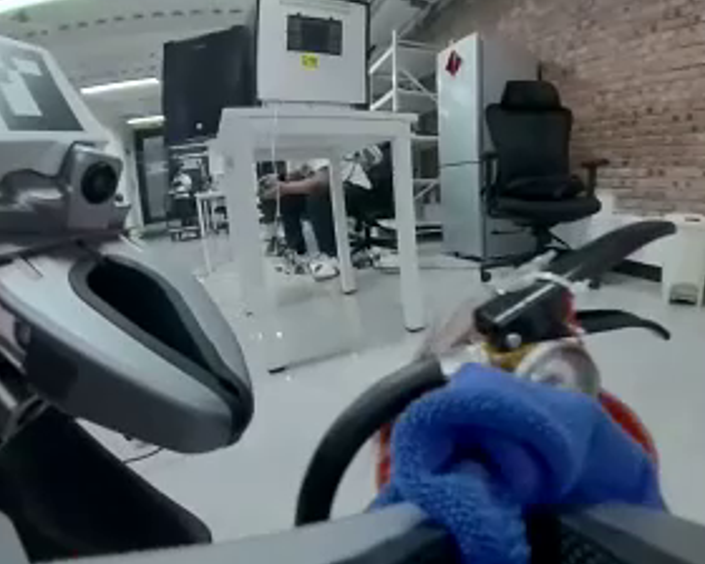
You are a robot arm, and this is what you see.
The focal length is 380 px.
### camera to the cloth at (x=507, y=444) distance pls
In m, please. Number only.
0.081

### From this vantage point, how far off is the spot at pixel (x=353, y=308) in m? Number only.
1.812

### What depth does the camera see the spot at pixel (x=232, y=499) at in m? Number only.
0.710

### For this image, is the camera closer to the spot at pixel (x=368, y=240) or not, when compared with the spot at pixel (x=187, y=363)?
no

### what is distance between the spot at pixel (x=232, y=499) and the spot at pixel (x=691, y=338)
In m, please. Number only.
1.379

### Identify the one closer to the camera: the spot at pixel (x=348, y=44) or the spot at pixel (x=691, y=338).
spot at pixel (x=691, y=338)

